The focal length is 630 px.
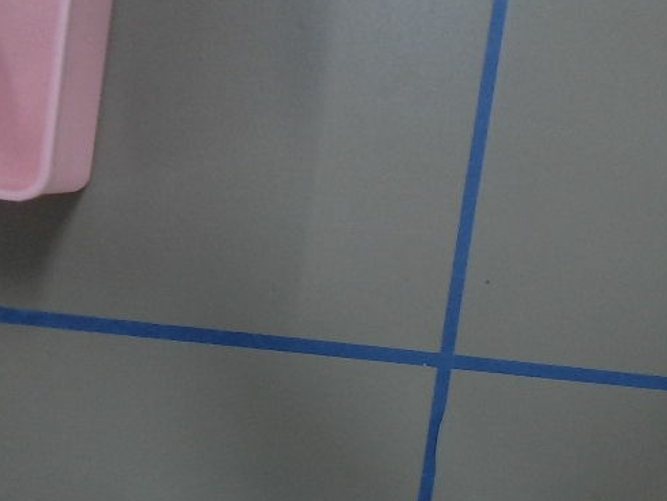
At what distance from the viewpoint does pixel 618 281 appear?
43.2cm

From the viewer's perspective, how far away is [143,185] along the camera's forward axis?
0.397m

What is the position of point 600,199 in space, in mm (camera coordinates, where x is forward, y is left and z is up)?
(429, -185, 35)

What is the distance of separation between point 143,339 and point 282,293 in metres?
0.091

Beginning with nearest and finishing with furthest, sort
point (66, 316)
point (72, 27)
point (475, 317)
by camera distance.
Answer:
1. point (72, 27)
2. point (66, 316)
3. point (475, 317)

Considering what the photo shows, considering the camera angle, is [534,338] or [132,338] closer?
[132,338]

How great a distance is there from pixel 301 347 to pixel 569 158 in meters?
0.222

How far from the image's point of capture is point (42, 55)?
1.276 feet

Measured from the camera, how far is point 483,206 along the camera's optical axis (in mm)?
420

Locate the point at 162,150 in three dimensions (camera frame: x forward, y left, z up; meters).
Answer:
(0.398, 0.106, 0.062)

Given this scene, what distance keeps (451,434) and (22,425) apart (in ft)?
0.901

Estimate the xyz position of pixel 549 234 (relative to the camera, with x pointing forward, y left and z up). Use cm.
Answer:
(42.5, -14.8, 1.1)

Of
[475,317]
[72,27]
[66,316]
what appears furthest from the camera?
[475,317]

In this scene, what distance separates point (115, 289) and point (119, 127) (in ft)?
0.328

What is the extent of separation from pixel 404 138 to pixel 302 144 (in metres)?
0.067

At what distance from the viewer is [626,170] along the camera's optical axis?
430 millimetres

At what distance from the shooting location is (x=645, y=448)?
17.29 inches

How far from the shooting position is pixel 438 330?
0.420m

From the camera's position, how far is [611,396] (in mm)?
435

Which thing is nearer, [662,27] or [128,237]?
[128,237]

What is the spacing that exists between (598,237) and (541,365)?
97 millimetres

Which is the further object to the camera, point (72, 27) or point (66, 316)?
point (66, 316)

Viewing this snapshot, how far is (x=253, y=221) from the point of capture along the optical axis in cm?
40.4
